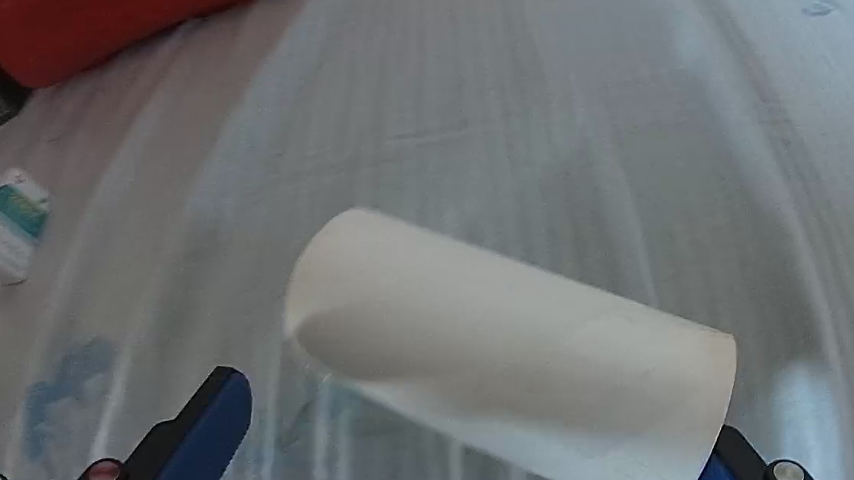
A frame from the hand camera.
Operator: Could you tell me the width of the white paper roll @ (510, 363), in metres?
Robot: 0.04 metres
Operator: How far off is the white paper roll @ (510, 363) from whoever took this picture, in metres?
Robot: 0.09 metres
